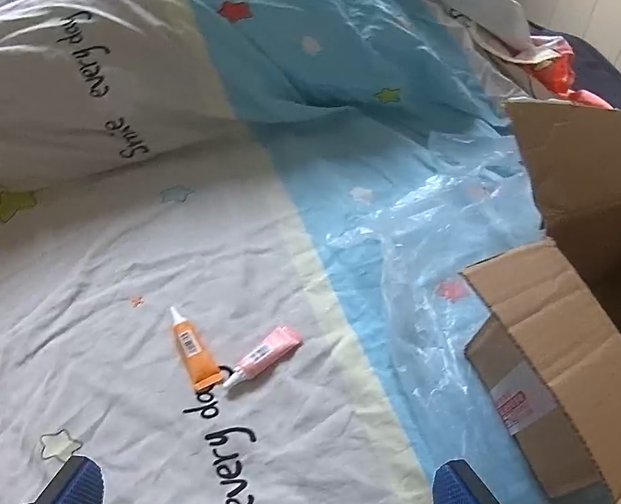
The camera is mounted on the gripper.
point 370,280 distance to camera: 388 millimetres
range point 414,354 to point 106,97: 391 millimetres
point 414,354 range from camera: 329 millimetres
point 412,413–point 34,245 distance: 405 millimetres
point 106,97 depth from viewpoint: 389 millimetres
